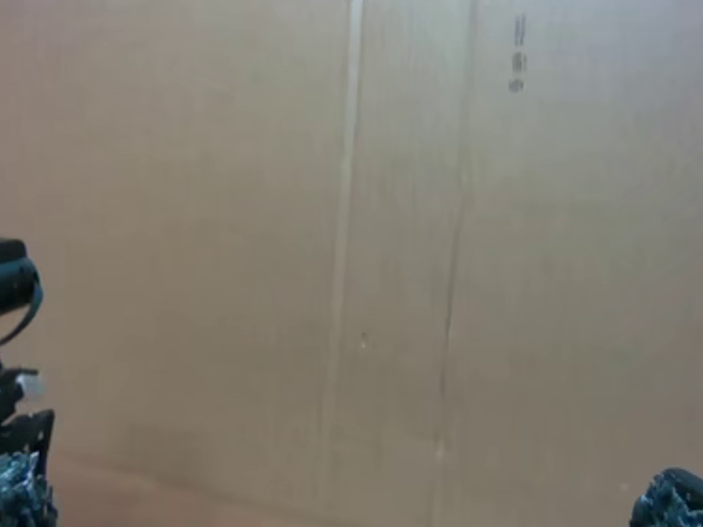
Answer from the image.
Query: Quick one: point column 47, row 232 or point column 466, row 58, which is farther out from the camera? Answer in a sentence.
Result: Of point column 466, row 58 and point column 47, row 232, the one sitting further away is point column 47, row 232.
Query: What's the depth to the brown cardboard wall near column 324, row 223, in inches? Answer in a sentence.
Result: In camera coordinates, the brown cardboard wall near column 324, row 223 has a depth of 28.9 inches.
Query: does point column 101, row 58 sit further than 20 inches away from the lens
Result: Yep.
Query: For this image, determine the depth of point column 307, row 210. (Unit: inches) Answer in a sentence.
Result: Looking through the camera, point column 307, row 210 is about 29.2 inches away.
Query: From the camera's point of view, is point column 193, row 374 or point column 402, row 365 farther away? Answer in a sentence.
Result: Between point column 402, row 365 and point column 193, row 374, the greater distance from the camera belongs to point column 193, row 374.
